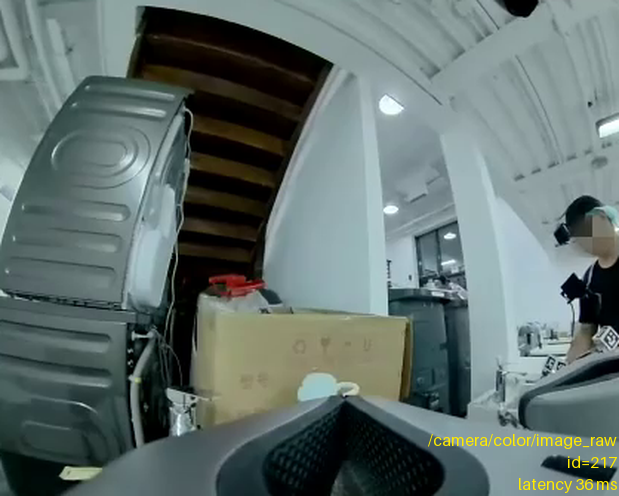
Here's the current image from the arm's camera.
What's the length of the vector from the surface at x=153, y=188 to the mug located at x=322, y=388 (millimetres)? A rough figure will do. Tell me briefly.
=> It comes to 785 mm.
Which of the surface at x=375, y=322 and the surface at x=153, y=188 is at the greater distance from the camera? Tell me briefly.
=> the surface at x=153, y=188
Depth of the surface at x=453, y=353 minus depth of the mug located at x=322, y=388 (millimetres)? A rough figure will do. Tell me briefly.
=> The surface at x=453, y=353 is farther by 954 mm.
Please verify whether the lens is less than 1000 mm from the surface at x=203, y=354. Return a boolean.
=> True
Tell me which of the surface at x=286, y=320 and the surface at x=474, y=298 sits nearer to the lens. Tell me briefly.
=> That's the surface at x=286, y=320.
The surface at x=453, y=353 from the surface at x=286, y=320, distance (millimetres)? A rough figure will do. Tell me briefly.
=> 1538 mm
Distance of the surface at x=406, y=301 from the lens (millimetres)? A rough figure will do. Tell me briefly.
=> The surface at x=406, y=301 sits about 1062 mm away.
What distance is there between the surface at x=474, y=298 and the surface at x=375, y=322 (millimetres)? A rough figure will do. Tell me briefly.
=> 1076 mm
